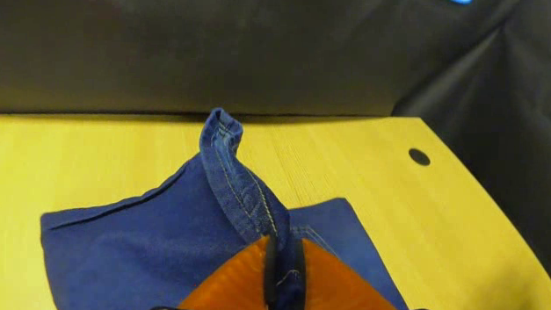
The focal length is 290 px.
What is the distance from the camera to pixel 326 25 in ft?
1.205

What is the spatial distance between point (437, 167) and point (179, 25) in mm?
562

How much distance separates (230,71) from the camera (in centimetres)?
39.3

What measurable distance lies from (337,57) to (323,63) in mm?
27

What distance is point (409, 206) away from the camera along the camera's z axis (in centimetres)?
42.3

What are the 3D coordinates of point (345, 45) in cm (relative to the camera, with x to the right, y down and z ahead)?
(11.1, -19.8, 40.7)

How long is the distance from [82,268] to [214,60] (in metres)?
0.337

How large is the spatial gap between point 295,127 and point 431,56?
33.8 cm

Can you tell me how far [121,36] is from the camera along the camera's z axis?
290mm

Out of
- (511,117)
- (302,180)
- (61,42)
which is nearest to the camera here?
(61,42)

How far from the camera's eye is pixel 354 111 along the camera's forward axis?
0.560 metres

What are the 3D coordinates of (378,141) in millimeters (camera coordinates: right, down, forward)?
(207, -28, 540)

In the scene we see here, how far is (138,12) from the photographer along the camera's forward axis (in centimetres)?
27.1

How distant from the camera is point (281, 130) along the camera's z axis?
1.617 feet

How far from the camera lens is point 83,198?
0.286 metres

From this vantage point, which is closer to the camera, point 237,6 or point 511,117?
point 237,6
